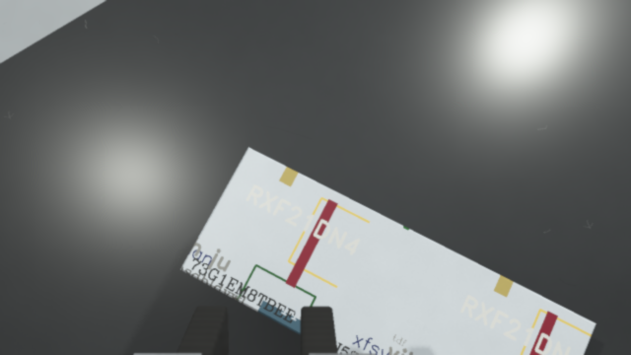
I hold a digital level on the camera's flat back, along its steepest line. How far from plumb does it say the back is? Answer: 79°
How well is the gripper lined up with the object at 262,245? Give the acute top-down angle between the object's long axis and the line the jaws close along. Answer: 27°
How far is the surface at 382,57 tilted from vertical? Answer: 90°
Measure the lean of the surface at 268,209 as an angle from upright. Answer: 90°
